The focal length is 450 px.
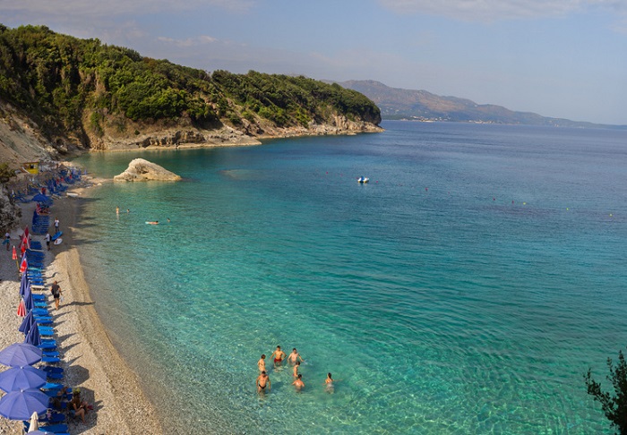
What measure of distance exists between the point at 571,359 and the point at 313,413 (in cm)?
1331

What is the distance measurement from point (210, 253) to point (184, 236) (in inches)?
224

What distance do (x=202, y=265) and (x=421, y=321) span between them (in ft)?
52.8

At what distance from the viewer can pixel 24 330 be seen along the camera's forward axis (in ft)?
67.7

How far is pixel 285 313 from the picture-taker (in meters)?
25.4

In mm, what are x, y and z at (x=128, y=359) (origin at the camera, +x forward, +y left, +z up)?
(20562, 8435, -6474)

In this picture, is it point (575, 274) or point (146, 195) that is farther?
point (146, 195)

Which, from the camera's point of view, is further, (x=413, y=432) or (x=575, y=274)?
(x=575, y=274)

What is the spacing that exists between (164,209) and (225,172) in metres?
28.9

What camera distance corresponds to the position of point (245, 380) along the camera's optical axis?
19312 millimetres

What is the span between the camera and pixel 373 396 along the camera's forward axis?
728 inches

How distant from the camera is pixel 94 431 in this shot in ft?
51.5

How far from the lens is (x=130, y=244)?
3700 centimetres

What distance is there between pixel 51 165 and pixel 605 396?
7198cm

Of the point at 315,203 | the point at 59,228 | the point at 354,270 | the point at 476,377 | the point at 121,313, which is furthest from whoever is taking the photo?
the point at 315,203

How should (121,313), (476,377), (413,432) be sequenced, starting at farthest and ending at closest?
(121,313) → (476,377) → (413,432)

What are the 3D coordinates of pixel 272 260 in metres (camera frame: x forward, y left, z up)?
(33.97, 3.07, -3.21)

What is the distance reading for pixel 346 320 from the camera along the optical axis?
81.0ft

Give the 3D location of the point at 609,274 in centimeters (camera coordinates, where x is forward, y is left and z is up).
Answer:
(3344, -2195, -422)

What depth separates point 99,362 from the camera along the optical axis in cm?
1994

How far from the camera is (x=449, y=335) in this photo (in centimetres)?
2356

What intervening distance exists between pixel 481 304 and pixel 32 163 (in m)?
58.0

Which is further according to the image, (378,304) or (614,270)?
(614,270)
